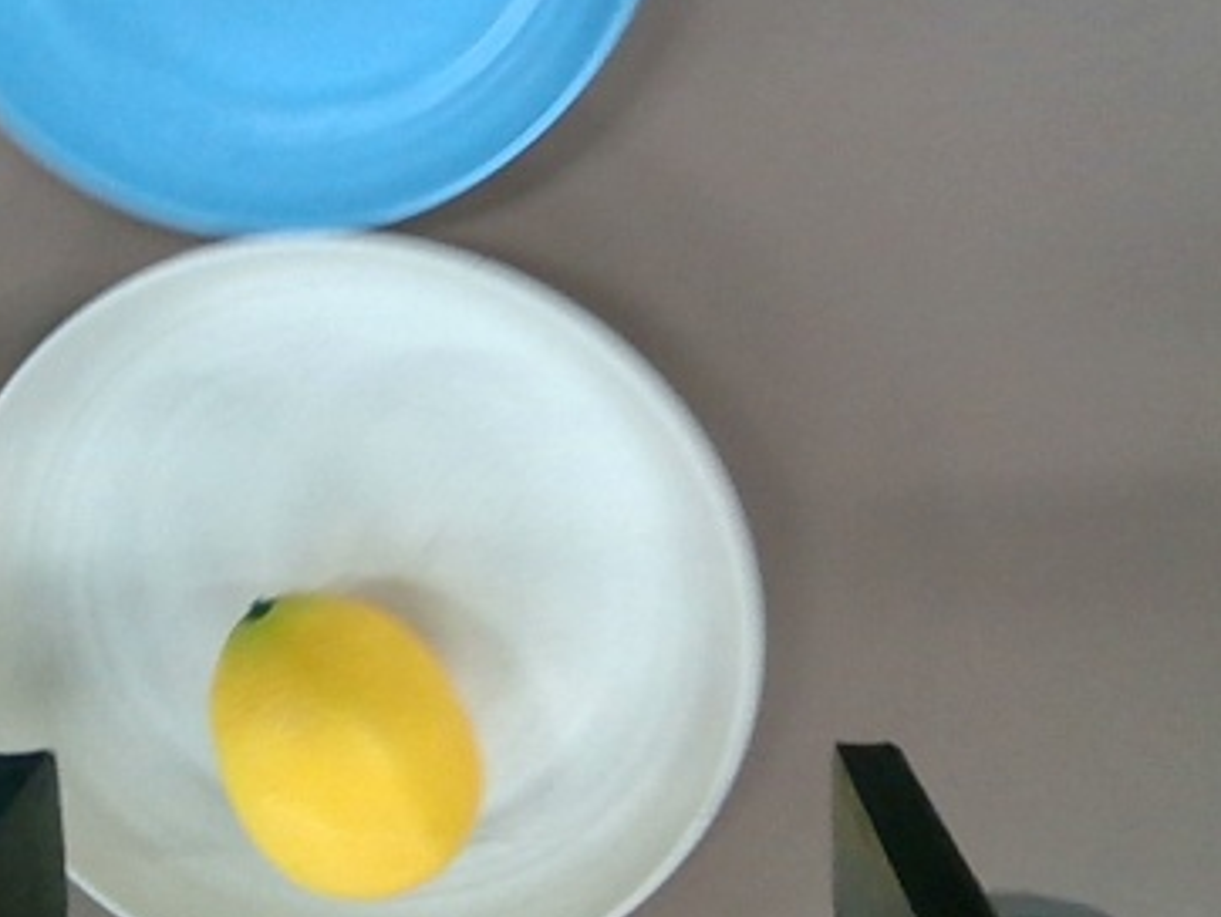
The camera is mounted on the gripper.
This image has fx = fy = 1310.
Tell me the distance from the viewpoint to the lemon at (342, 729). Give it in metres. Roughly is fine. 0.33
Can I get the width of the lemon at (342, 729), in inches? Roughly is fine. 3
